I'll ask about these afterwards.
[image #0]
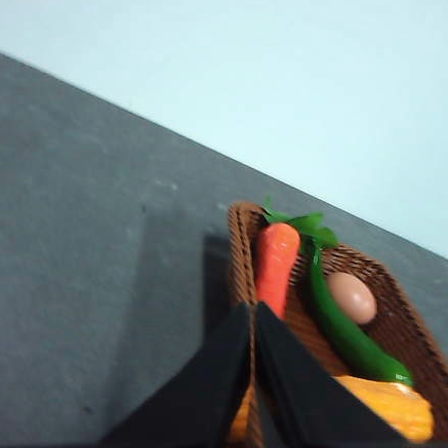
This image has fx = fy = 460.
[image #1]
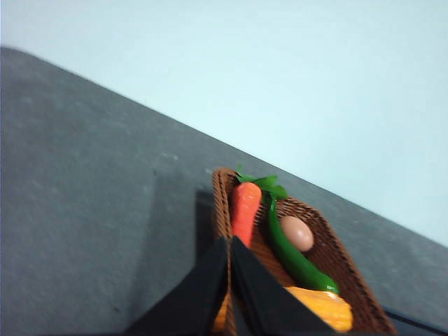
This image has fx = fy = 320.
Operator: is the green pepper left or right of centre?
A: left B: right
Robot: B
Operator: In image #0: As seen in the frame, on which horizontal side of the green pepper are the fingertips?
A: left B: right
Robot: A
